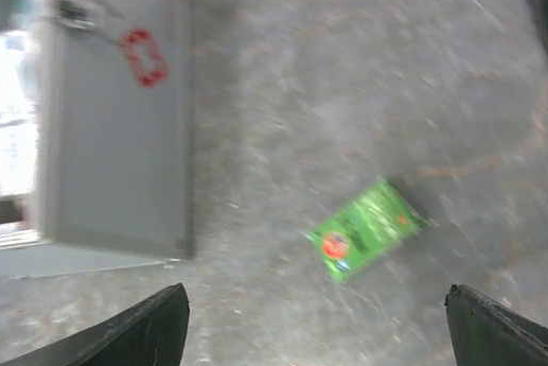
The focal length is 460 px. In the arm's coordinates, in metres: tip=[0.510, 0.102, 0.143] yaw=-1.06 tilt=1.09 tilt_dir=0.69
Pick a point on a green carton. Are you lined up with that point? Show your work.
Green carton: at (377, 220)
Going straight down, the gripper lands at: (387, 307)
Error right in the picture ≈ -0.001 m
Error up in the picture ≈ 0.047 m
Picture right, in the arm's axes = (cos(yaw), sin(yaw)) = (cos(-1.06), sin(-1.06)) = (0.489, -0.872)
Picture up, in the arm's axes = (-sin(yaw), cos(yaw)) = (0.872, 0.489)
Move = error right × picture right + error up × picture up = -0.001 × (0.489, -0.872) + 0.047 × (0.872, 0.489) = (0.040, 0.024) m
Target = tip + move = (0.510, 0.102) + (0.040, 0.024) = (0.550, 0.126) m
Distance to move = √(0.040² + 0.024²) = 0.047 m
Lined up (within 0.02 m)? 0.047 ≥ 0.02, so no
